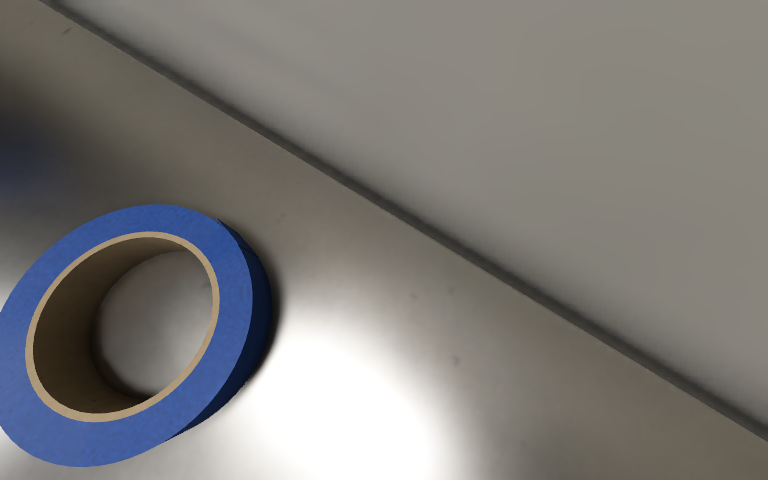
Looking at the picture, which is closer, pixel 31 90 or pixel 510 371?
pixel 510 371

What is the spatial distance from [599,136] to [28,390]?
0.746 ft

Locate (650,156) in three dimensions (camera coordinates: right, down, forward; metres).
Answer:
(0.068, -0.021, 0.070)

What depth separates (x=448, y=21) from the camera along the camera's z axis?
0.07m

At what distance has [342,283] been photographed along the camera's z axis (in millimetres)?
156

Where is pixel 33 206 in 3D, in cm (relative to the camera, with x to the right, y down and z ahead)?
(-21.3, -2.0, 16.7)

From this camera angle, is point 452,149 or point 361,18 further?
point 452,149

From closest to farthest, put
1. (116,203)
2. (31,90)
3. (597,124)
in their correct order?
(597,124)
(116,203)
(31,90)

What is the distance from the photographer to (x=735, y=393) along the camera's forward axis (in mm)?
136

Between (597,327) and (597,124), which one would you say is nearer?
(597,124)

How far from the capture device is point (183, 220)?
139 millimetres

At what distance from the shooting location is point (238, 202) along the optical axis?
0.17 m

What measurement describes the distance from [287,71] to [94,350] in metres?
0.17

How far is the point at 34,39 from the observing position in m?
0.21

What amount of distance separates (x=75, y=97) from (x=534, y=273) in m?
0.33

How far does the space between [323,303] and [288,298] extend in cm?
2.0

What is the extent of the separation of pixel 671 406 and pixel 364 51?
218 mm

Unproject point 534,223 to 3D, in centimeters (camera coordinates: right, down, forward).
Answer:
(6.4, -0.7, 11.7)

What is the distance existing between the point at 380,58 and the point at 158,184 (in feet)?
0.54

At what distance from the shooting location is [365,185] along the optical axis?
0.18 metres

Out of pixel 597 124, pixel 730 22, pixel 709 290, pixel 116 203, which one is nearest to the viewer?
pixel 730 22

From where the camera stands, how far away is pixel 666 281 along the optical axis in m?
0.10

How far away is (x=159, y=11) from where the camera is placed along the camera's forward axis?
5.93 inches
